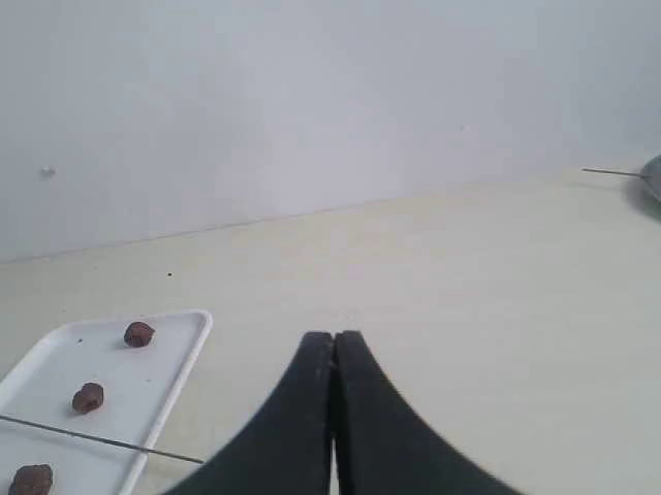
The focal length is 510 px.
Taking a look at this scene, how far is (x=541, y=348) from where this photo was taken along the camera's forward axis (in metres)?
0.384

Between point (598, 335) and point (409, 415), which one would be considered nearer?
point (409, 415)

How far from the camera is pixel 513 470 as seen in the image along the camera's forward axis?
30.4 cm

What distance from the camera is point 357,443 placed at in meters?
0.073

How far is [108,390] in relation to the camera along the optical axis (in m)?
0.434

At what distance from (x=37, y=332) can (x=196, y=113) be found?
29.6 centimetres

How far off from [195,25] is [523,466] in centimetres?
51.7

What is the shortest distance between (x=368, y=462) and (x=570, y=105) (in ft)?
2.084

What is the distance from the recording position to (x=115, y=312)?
547mm

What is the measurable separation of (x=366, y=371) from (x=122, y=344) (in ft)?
1.480

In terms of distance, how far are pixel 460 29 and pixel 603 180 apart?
0.240m

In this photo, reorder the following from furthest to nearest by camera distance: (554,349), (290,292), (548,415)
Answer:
(290,292) → (554,349) → (548,415)

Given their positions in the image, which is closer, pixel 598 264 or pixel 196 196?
pixel 598 264

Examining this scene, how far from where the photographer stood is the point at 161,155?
2.088 ft

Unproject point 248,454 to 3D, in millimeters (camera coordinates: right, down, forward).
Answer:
(-11, 31, 70)

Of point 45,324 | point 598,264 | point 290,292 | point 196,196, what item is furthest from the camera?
point 196,196

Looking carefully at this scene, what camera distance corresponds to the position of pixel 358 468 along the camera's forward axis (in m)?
0.066

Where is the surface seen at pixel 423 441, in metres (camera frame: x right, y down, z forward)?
(0.014, 0.031, 0.073)

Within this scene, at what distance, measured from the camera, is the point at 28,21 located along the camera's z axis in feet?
1.823

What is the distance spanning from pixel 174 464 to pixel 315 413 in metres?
0.324

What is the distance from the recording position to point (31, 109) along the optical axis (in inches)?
23.75

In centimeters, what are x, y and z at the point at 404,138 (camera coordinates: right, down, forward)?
(9.3, -10.9, 62.8)

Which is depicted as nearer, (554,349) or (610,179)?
(554,349)
